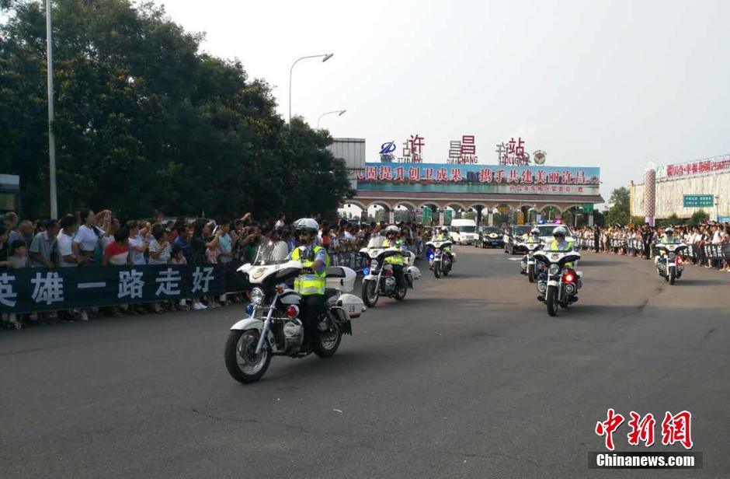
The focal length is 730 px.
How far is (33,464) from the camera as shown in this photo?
198 inches

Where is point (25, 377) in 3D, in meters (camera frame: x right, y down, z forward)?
(-3.69, 1.50, 7.88)

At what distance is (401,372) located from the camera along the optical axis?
825cm

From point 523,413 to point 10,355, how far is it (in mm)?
6528

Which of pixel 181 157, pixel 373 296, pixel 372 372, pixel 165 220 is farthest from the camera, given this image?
pixel 181 157

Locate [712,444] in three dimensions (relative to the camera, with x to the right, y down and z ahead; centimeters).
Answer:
(268, 158, 560)

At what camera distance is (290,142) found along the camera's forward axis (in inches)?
1524

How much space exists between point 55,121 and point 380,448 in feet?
68.9

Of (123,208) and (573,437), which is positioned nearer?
(573,437)

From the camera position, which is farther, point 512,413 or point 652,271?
point 652,271

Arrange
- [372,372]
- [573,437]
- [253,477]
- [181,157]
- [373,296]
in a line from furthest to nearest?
[181,157]
[373,296]
[372,372]
[573,437]
[253,477]

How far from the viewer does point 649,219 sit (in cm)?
7800

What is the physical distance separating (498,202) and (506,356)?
6920 cm

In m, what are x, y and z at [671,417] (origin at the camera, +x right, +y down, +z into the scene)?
(2.68, 1.55, 6.34)

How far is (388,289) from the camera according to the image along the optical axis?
1543cm

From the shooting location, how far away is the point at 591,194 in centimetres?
7788

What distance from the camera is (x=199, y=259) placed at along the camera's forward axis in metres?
15.2

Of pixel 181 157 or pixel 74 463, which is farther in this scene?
pixel 181 157

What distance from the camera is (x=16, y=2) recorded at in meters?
25.2

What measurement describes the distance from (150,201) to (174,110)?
12.3ft

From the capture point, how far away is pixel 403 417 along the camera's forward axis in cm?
630

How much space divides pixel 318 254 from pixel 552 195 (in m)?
72.1

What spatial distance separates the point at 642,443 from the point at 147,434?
3899 millimetres
